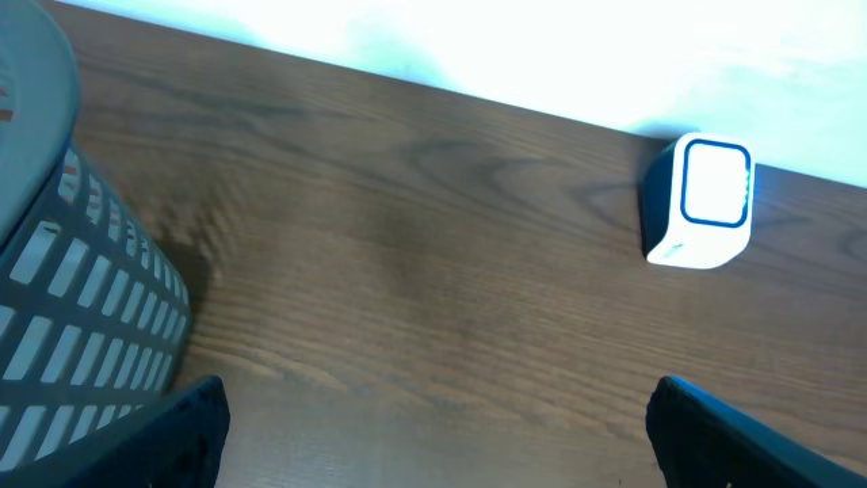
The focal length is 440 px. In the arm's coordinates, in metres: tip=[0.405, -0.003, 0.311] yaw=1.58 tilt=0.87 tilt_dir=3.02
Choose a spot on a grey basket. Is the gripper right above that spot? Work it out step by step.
Grey basket: pixel (95, 297)
Spot straight below the gripper: (378, 423)
Gap right in the picture ≈ -0.156 m
Gap up in the picture ≈ 0.054 m
Picture right, in the arm's axes = (cos(yaw), sin(yaw)) = (cos(1.58), sin(1.58)) = (-0.009, 1.000)
Picture up, in the arm's axes = (-sin(yaw), cos(yaw)) = (-1.000, -0.009)
Move = gap right × picture right + gap up × picture up = -0.156 × (-0.009, 1.000) + 0.054 × (-1.000, -0.009) = (-0.053, -0.156) m
Target = tip + move = (0.405, -0.003) + (-0.053, -0.156) = (0.352, -0.159) m
Length of the move = √((-0.053)² + (-0.156)²) = 0.165 m
Lined up (within 0.02 m)? 0.165 ≥ 0.02, so no
